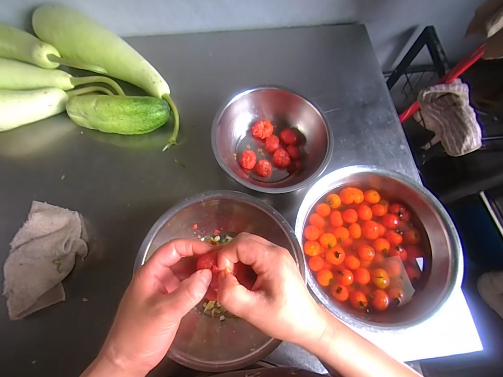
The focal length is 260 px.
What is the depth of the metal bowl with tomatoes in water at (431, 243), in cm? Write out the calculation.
Opposite edges: (299, 243), (461, 244)
Real size: about 26.4 cm
Size in the image = sqrt((461 - 299)^2 + (244 - 243)^2) = 162 px
Depth = focal length * real size / size in the image = 260 * 26.4 / 162 = 42.4 cm
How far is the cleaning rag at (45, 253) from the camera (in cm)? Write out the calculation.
Opposite edges: (68, 208), (13, 320)
Real size: about 20.4 cm
Size in the image = sqrt((68 - 13)^2 + (320 - 208)^2) = 125 px
Depth = focal length * real size / size in the image = 260 * 20.4 / 125 = 42.4 cm
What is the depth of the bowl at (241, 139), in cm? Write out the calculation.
Opposite edges: (210, 140), (333, 140)
Real size: about 23.2 cm
Size in the image = 333 - 210 = 123 px
Depth = focal length * real size / size in the image = 260 * 23.2 / 123 = 49.0 cm
